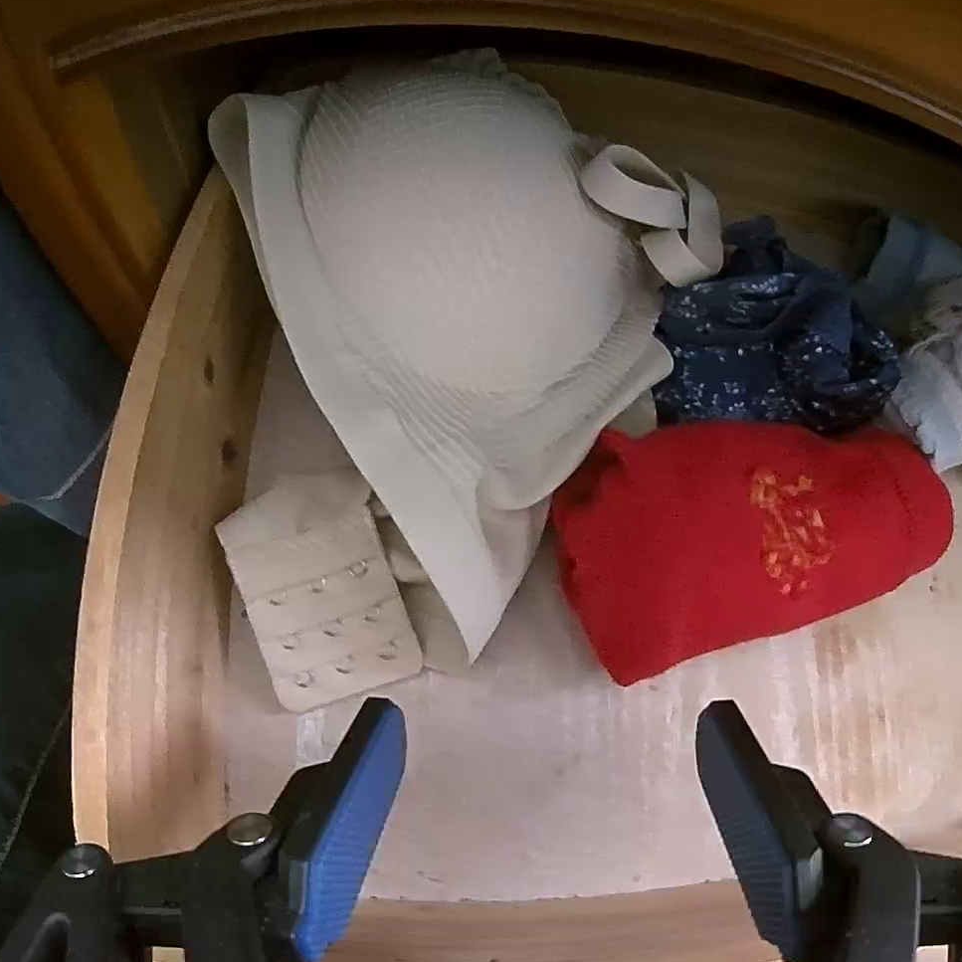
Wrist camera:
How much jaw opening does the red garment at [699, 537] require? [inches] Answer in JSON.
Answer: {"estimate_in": 2.2}
